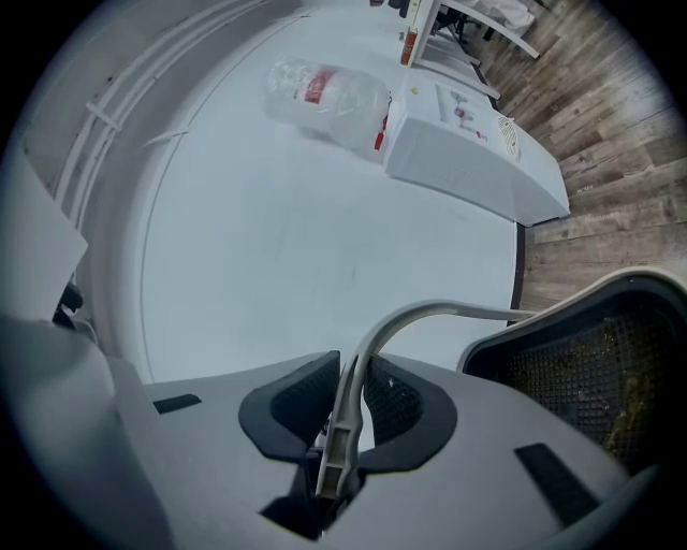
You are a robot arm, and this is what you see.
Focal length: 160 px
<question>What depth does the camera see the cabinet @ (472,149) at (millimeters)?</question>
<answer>326 mm.</answer>
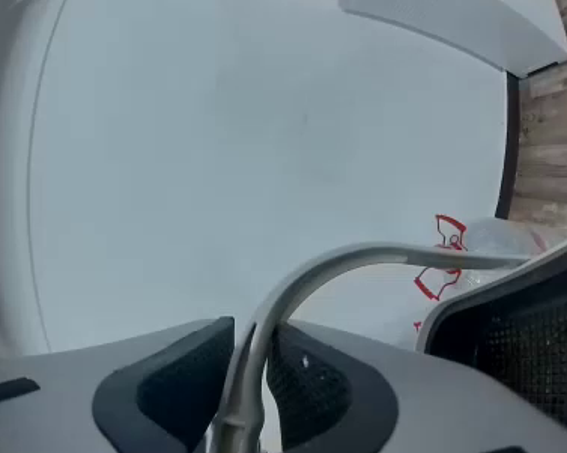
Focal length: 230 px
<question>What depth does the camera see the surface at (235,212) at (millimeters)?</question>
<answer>696 mm.</answer>
